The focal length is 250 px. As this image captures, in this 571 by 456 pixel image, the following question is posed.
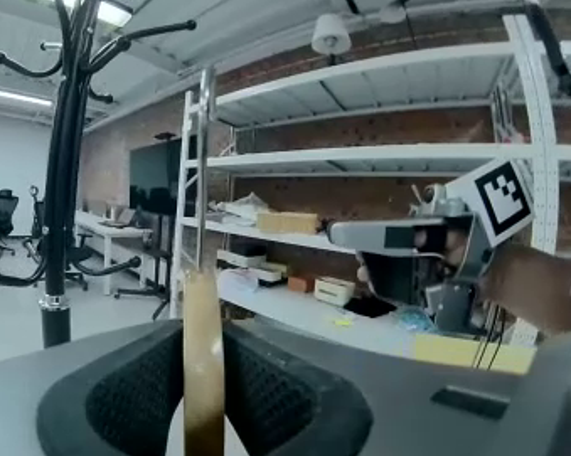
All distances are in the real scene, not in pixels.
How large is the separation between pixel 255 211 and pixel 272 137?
712 mm

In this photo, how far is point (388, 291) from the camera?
0.965 feet

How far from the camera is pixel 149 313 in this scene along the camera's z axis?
2.17 metres

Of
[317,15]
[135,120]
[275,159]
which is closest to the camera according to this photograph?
[275,159]

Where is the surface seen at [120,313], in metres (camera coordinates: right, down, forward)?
(-1.484, 0.871, 2.004)

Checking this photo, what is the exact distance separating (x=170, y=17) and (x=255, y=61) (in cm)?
91.9

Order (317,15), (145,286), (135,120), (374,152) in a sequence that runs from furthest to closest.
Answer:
1. (135,120)
2. (145,286)
3. (317,15)
4. (374,152)

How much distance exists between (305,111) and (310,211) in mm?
735

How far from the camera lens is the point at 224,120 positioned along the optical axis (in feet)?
6.52

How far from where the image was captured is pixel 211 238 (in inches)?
96.87

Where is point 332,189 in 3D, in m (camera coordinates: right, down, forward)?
(0.344, -0.274, 1.900)

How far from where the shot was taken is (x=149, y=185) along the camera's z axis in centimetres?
233.5

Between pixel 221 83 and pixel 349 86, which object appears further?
pixel 221 83

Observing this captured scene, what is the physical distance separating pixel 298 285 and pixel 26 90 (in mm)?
4486

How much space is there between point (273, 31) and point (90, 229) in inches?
120.65

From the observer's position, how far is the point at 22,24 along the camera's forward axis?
1.10 meters

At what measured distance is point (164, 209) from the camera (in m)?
2.27

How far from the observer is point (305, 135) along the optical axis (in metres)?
1.95

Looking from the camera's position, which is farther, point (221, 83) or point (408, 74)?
point (221, 83)

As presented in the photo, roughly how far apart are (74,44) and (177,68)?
2.92m

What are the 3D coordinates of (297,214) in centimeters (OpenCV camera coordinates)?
(6.3, -7.0, 137.8)

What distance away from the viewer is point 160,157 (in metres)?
2.19

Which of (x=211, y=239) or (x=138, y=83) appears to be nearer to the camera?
(x=211, y=239)
